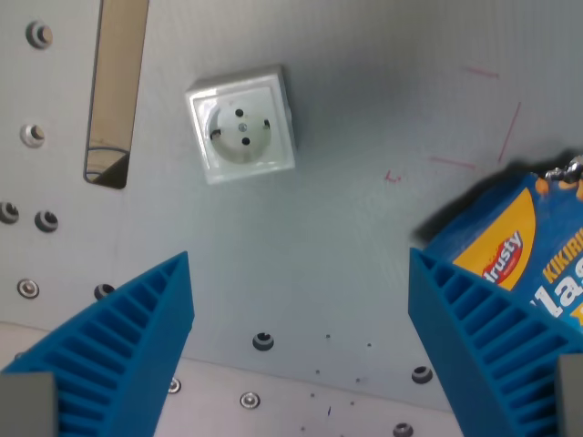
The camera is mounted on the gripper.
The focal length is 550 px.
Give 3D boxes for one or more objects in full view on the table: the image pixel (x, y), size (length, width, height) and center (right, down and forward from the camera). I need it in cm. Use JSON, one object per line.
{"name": "white power socket", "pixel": [242, 123], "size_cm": [6.3, 6.2, 4.7], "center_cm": [-3.1, -6.7, 38.1]}

